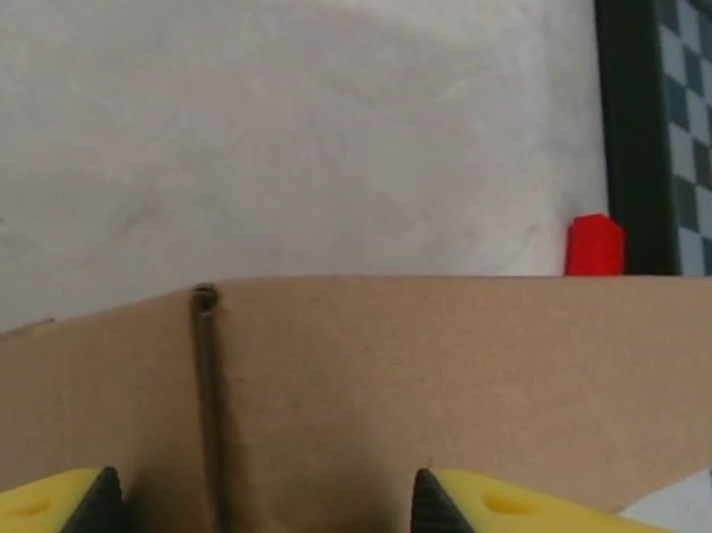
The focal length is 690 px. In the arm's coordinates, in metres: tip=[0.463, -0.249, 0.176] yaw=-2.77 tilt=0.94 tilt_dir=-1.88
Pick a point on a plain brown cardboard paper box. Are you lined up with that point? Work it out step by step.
Plain brown cardboard paper box: pixel (268, 414)
Spot straight below the gripper: (266, 506)
Gap right in the picture ≈ -0.007 m
Gap up in the picture ≈ 0.012 m
Picture right, in the arm's axes = (cos(yaw), sin(yaw)) = (cos(-2.77), sin(-2.77)) = (-0.932, -0.363)
Picture up, in the arm's axes = (-sin(yaw), cos(yaw)) = (0.363, -0.932)
Move = gap right · picture right + gap up · picture up = -0.007 · (-0.932, -0.363) + 0.012 · (0.363, -0.932) = (0.011, -0.009) m
New position = tip + move = (0.463, -0.249) + (0.011, -0.009) = (0.474, -0.258) m
Length of the move = √(0.011² + (-0.009)²) = 0.014 m
Lined up (within 0.02 m)? 0.014 < 0.02, so yes
